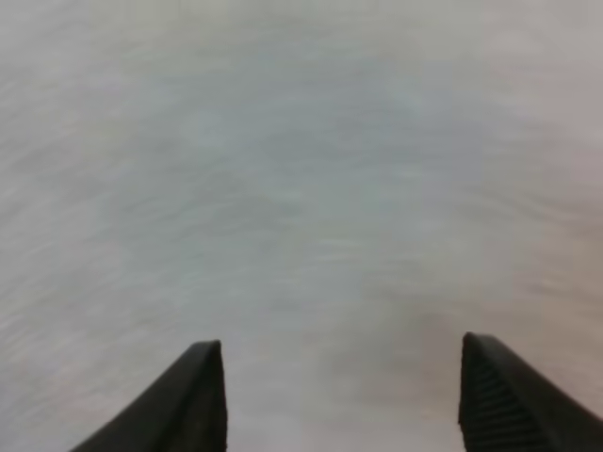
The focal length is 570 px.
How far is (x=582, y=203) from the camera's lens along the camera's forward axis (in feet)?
1.003

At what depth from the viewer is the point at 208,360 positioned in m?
0.111

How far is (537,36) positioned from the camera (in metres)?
0.343

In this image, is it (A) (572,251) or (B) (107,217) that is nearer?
(A) (572,251)

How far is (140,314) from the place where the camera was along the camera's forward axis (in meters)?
0.331

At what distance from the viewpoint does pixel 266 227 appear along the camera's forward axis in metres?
0.334

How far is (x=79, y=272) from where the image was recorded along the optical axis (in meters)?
0.345

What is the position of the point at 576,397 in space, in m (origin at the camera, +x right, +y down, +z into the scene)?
(0.129, 0.079, 0.278)

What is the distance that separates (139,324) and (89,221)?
0.245 feet

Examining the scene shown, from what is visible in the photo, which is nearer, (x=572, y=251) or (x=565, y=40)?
(x=572, y=251)

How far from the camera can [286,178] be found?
341 millimetres

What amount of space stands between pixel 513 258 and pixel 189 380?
242 mm

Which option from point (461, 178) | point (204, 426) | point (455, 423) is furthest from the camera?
point (461, 178)

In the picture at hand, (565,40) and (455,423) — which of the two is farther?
(565,40)

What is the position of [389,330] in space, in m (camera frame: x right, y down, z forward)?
(0.043, 0.051, 0.304)

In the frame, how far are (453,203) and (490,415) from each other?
22.8 centimetres

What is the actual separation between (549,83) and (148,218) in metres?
0.249

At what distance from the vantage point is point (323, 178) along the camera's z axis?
0.337 meters

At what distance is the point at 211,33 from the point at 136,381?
0.226 m

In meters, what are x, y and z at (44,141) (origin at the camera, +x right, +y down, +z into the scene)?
(-0.171, -0.060, 0.374)

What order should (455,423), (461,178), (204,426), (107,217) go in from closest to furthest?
1. (204,426)
2. (455,423)
3. (461,178)
4. (107,217)

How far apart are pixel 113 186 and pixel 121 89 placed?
0.225 ft

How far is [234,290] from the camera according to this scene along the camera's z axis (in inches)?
12.82
